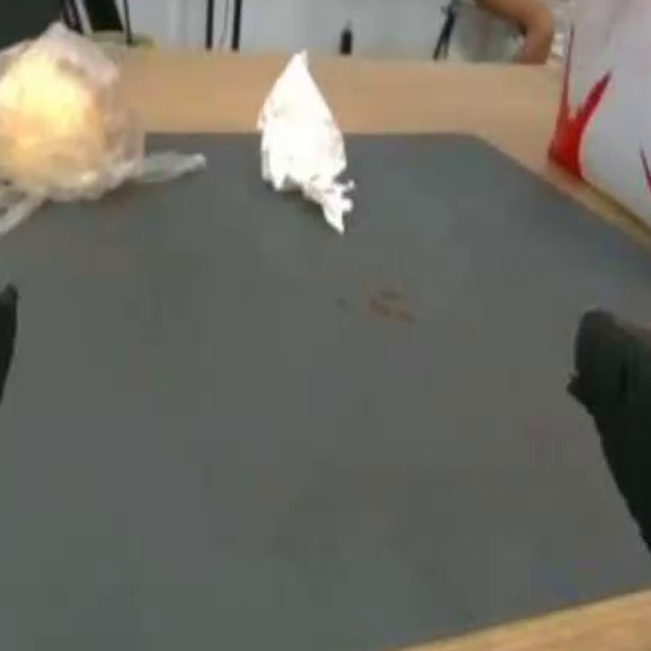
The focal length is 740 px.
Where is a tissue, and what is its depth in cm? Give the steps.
Pixel: (300, 145)
Endpoints: (261, 156), (342, 138)
Apparent size = sqrt((342 - 261)**2 + (156 - 138)**2) = 83 px
Physical size ~ 5.2 cm
Depth = focal length * physical size / apparent size = 740 * 5.2 / 83 = 46.4 cm
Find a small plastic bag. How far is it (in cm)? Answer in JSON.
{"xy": [44, 130], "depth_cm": 40.8}
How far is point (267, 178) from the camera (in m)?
0.48
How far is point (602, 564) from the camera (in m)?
0.24
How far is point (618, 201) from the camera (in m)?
0.49
